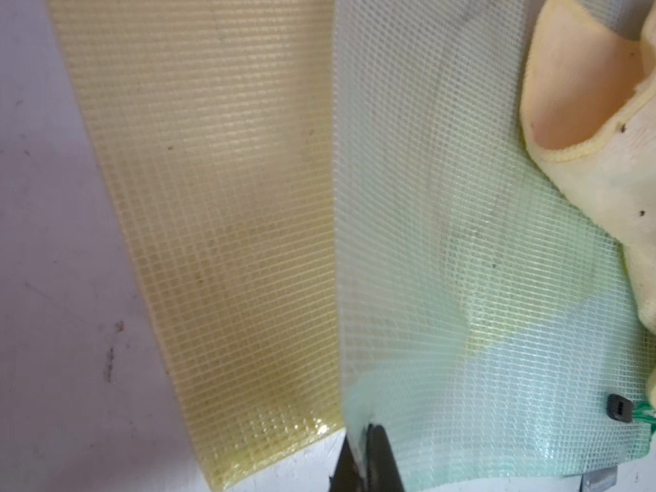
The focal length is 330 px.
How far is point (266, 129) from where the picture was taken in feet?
0.36

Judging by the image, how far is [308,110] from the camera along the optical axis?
0.11 meters

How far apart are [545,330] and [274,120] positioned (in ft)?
0.48

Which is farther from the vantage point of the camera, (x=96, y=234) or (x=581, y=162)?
(x=581, y=162)

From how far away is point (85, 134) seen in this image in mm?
103

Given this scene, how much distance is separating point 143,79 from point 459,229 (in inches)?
4.52

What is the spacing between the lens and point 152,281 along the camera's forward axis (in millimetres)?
108

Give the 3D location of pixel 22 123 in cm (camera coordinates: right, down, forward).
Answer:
(-8.2, -3.1, 10.0)

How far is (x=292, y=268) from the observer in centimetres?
11.6

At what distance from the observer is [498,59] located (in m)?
0.13

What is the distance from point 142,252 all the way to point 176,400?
0.05m

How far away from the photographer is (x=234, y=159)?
0.358ft

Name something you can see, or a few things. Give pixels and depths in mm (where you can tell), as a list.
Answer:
- green mesh document bag (449, 234)
- yellow cloth (629, 136): 123 mm
- yellow document bag (216, 172): 108 mm

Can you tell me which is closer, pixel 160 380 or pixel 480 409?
pixel 160 380

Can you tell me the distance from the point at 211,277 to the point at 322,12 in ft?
0.29

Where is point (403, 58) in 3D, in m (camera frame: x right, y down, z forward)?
(0.027, -0.062, 0.116)

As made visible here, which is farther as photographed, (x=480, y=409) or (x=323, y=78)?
(x=480, y=409)

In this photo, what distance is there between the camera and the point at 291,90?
0.365 ft
